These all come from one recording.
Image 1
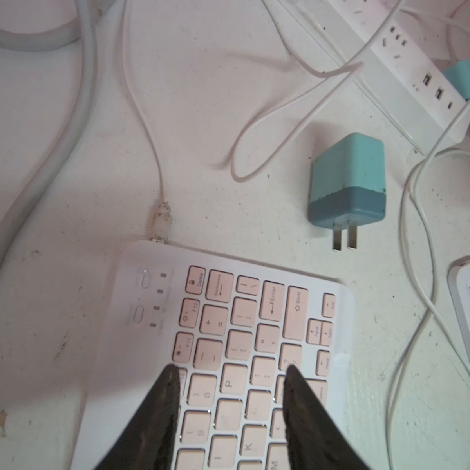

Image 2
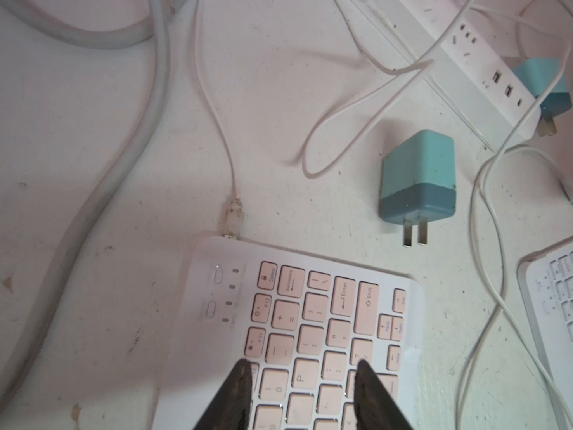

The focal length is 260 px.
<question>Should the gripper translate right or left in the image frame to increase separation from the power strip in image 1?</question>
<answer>Left.</answer>
